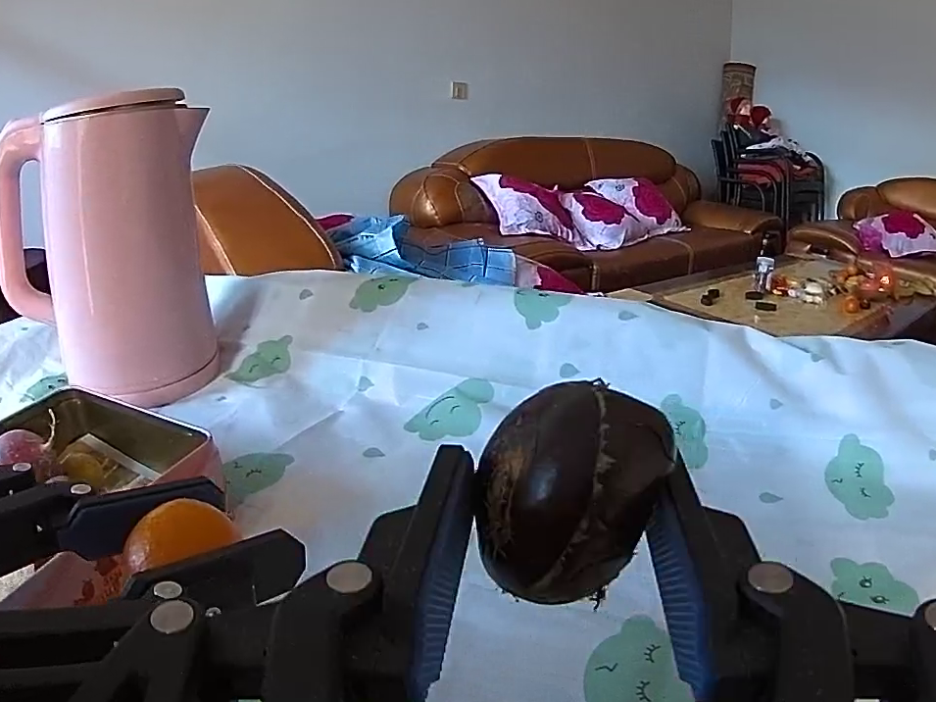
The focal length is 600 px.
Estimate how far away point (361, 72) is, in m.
2.549
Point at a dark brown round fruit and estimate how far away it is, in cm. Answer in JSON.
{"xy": [571, 505], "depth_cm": 9.5}
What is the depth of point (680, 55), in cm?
402.6
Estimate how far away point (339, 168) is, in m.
2.601
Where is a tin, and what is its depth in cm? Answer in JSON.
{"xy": [155, 436], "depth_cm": 27.9}
